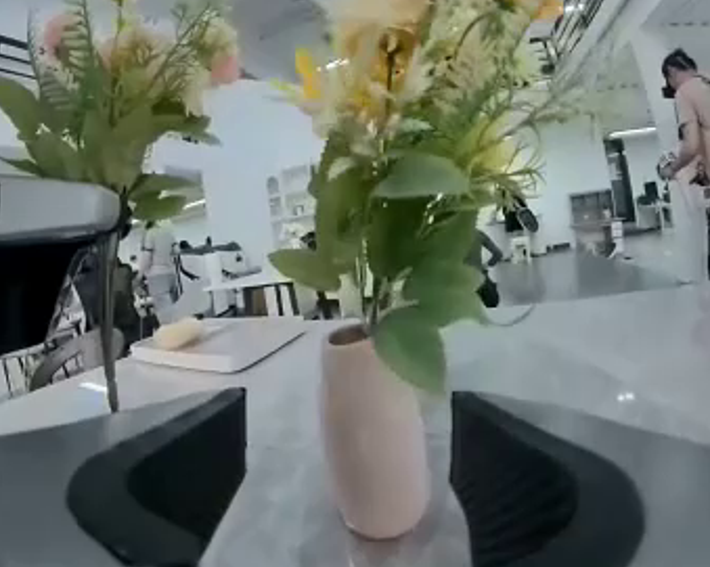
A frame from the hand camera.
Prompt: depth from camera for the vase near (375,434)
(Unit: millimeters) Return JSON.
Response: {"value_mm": 162}

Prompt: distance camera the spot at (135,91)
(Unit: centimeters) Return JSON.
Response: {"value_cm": 15.8}

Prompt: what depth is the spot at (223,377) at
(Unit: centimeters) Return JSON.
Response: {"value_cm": 48.6}

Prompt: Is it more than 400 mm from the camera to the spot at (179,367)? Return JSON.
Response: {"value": true}

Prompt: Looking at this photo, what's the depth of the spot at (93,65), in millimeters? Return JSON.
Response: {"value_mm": 140}

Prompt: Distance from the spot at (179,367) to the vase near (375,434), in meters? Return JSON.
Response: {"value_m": 0.505}

